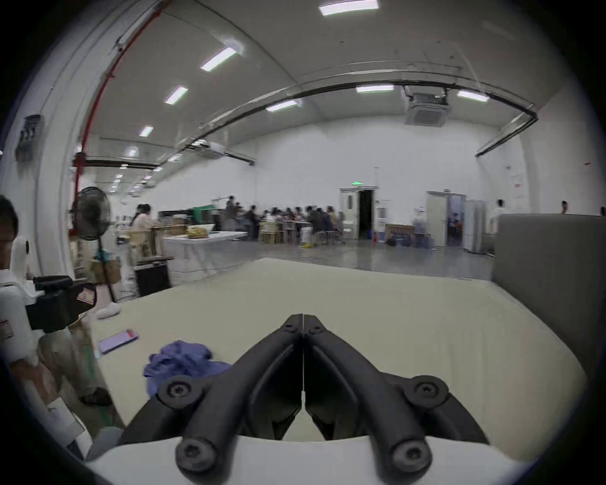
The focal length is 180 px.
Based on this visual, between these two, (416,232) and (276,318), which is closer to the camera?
(276,318)

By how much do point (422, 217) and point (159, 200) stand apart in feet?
45.663

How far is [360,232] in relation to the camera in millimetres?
7510

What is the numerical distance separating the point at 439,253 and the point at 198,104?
390.95 inches

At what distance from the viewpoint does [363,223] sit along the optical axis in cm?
740.2

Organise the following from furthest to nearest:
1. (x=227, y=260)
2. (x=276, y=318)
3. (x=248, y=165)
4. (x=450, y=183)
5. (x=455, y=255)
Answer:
(x=248, y=165) > (x=450, y=183) > (x=455, y=255) > (x=227, y=260) > (x=276, y=318)

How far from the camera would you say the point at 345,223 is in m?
7.177

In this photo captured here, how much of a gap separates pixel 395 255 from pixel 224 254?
4.504 m

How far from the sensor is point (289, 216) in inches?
247.76

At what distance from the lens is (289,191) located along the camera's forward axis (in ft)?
26.759

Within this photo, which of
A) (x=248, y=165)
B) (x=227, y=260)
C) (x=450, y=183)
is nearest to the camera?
(x=227, y=260)

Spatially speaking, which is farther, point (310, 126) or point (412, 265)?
point (310, 126)

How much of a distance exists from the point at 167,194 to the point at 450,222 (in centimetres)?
1506.1

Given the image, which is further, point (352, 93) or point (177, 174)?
point (177, 174)

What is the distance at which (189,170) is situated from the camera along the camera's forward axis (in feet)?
29.930

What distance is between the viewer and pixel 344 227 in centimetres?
719.6

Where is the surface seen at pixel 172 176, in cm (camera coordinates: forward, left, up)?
(886.3, 821.2, 418.2)

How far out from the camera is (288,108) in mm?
6004

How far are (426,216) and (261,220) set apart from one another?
20.404ft

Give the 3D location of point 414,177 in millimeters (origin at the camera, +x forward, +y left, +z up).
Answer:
(5877, -4380, 2544)

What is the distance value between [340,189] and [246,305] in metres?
7.185

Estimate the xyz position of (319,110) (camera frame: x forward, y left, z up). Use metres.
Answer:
(6.132, -0.708, 5.474)

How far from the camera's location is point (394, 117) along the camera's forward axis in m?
5.722
